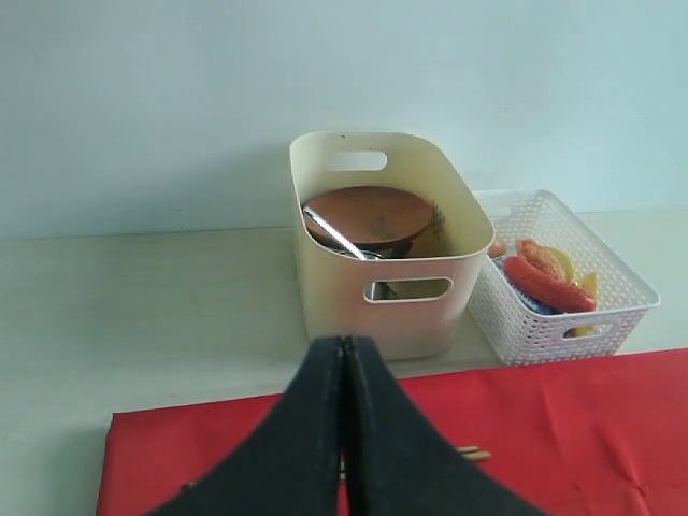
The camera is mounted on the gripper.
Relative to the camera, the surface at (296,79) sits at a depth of 590 millimeters.
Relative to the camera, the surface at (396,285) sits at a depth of 521 millimeters.
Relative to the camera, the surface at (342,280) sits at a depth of 447 millimeters.
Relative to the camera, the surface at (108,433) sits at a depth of 421 millimeters.
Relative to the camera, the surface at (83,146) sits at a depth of 591 millimeters.
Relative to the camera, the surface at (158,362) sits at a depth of 509 millimeters.
